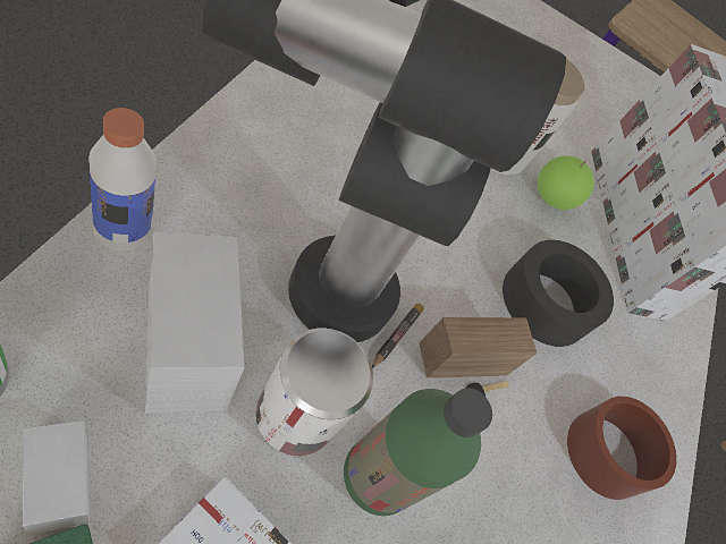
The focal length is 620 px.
Question: What depth does the camera see pixel x=315, y=495 at?
a. 7.3 inches
b. 10.3 inches
c. 14.6 inches
d. 20.8 inches
Answer: d

Question: Say which is nearer to the lens: pixel x=631, y=44 or the pencil at x=398, y=334.
a. pixel x=631, y=44
b. the pencil at x=398, y=334
Answer: b

Question: What's the front-to-back distance from the box at x=193, y=323 to pixel x=453, y=263, relative to the camera?
a. 9.6 inches
b. 5.2 inches
Answer: a

